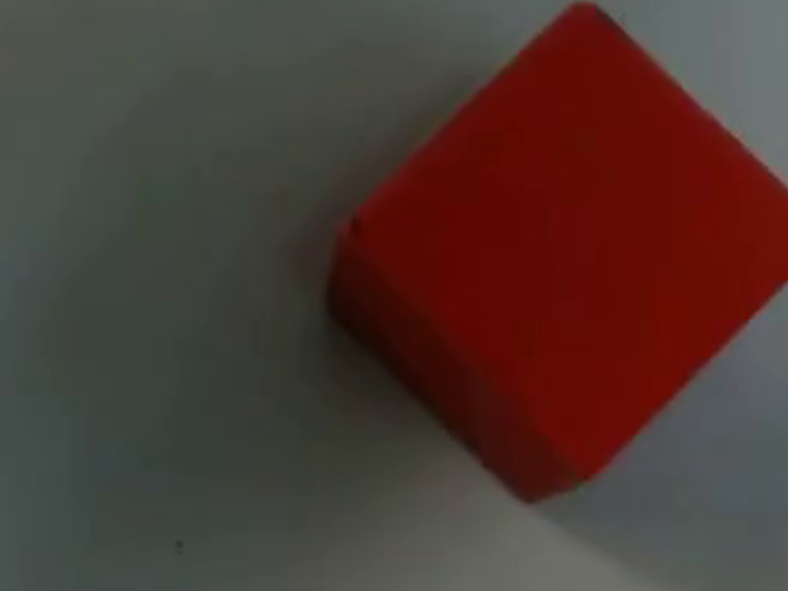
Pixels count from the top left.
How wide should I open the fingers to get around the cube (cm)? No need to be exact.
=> 6 cm.
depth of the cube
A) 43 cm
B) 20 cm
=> B) 20 cm
